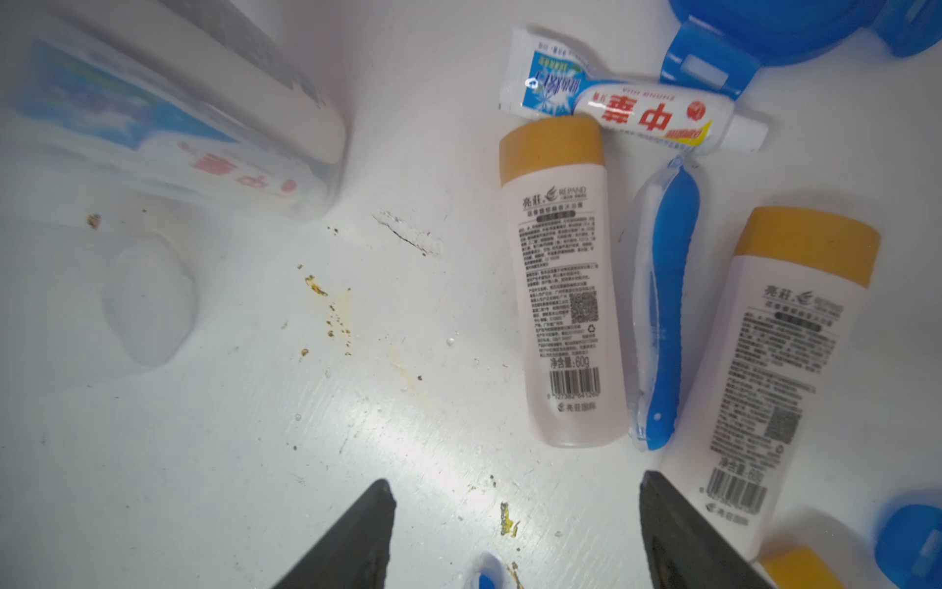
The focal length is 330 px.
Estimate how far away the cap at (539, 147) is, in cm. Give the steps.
Actual span ≈ 4.1 cm
Endpoints: (499, 156), (600, 136)
Span in pixels = √((600 - 499)² + (156 - 136)²) = 103 px
Distance from the camera = focal length × actual span / span in pixels = 330 × 4.1 / 103 = 13.1 cm
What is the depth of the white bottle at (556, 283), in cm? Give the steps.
Actual span ≈ 3.8 cm
Endpoints: (517, 287), (612, 278)
Span in pixels = √((612 - 517)² + (287 - 278)²) = 95 px
Distance from the camera = focal length × actual span / span in pixels = 330 × 3.8 / 95 = 13.2 cm
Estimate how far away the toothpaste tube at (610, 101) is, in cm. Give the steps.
Actual span ≈ 10.6 cm
Endpoints: (507, 67), (756, 150)
Span in pixels = √((756 - 507)² + (150 - 67)²) = 262 px
Distance from the camera = focal length × actual span / span in pixels = 330 × 10.6 / 262 = 13.4 cm
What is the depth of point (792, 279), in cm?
11.5
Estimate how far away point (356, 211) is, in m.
0.169
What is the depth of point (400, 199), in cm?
16.5
